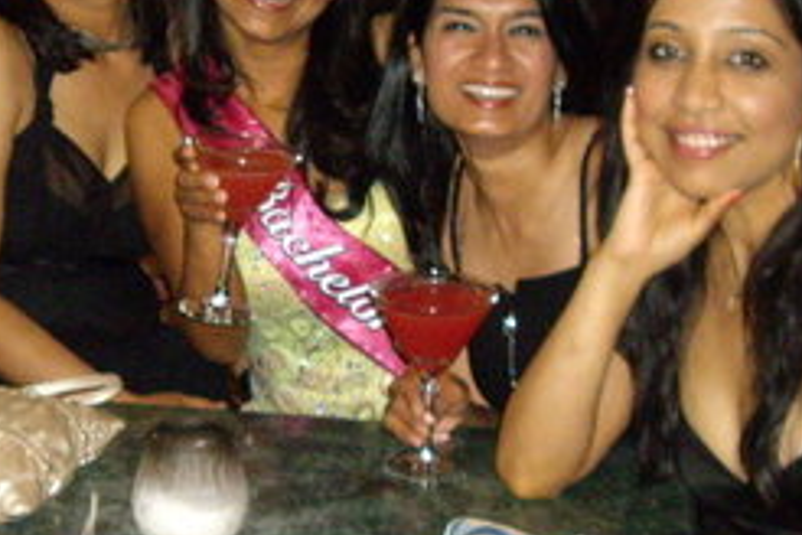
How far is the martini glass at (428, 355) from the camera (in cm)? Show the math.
Endpoints: (455, 277), (393, 467)
True size ≈ 17.3 cm
Apparent size = √((455 − 393)² + (467 − 277)²) = 200 px
Focal length ≈ 2290 px
Distance = focal length × true size / apparent size = 2290 × 17.3 / 200 = 198.1 cm
